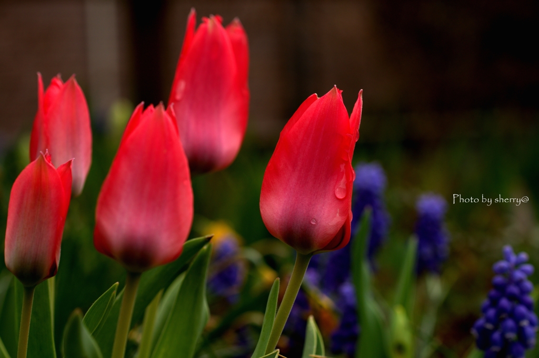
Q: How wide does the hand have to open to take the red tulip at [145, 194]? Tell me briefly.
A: 1 inch, roughly.
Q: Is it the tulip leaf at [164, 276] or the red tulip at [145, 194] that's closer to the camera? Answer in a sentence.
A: The red tulip is the nearer one.
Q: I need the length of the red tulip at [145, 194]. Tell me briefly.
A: close to 2 inches
